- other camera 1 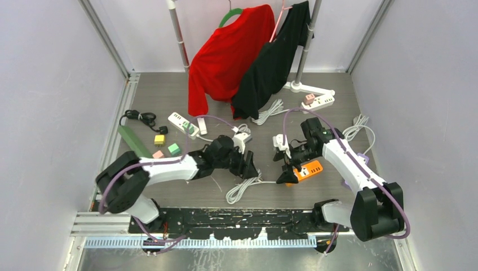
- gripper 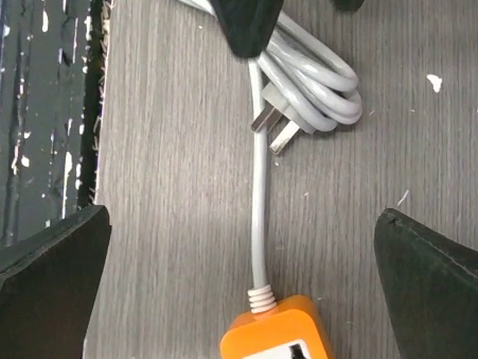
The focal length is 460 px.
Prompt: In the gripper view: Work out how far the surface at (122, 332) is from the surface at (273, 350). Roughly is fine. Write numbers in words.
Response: ninety-six millimetres

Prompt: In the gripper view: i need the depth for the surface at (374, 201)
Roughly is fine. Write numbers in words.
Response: two hundred forty-six millimetres

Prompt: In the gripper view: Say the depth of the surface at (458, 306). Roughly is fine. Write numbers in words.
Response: ninety millimetres

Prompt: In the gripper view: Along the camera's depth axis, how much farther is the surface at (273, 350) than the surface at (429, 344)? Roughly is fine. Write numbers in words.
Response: one hundred sixteen millimetres

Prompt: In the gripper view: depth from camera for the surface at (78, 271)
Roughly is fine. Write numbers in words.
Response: one hundred twenty-six millimetres

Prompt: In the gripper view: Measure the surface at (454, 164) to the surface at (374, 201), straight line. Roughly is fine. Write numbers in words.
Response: forty-six millimetres

